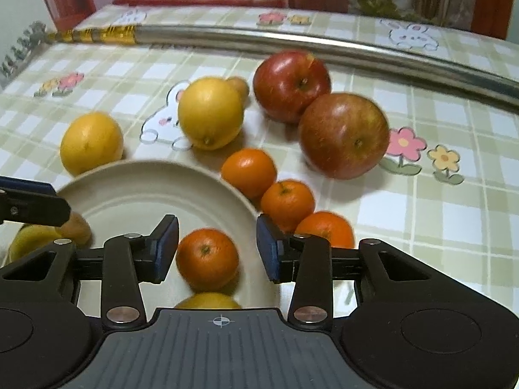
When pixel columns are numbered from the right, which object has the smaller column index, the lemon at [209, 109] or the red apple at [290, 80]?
The red apple
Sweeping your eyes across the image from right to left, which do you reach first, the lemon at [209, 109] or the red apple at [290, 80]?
The red apple
